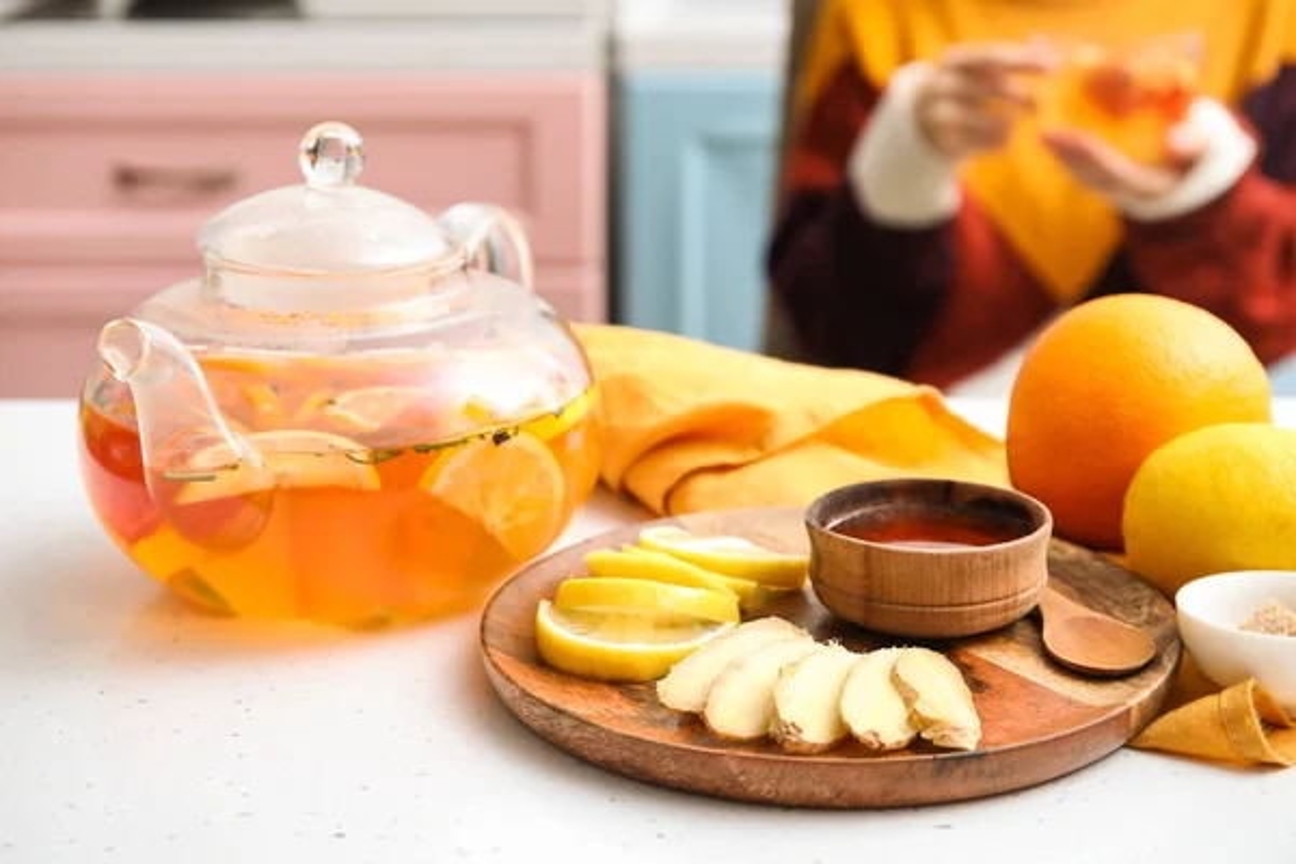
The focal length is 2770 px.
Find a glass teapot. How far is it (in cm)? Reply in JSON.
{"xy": [340, 409], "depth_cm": 81.8}
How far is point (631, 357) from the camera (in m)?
1.017
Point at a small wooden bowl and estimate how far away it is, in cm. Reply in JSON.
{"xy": [923, 567], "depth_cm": 78.2}
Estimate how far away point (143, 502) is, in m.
0.824
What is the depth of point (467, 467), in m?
0.824
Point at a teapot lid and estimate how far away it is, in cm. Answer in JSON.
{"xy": [327, 221], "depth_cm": 83.8}
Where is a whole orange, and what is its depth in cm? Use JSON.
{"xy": [1122, 402], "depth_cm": 88.6}
